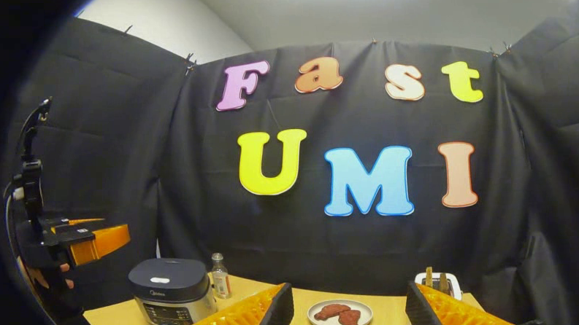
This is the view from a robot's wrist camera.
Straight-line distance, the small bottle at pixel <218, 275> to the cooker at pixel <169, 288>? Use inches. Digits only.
14.1
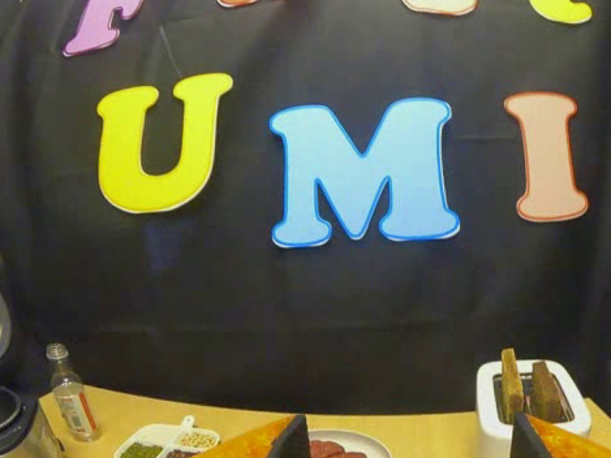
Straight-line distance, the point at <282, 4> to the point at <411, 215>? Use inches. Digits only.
24.9
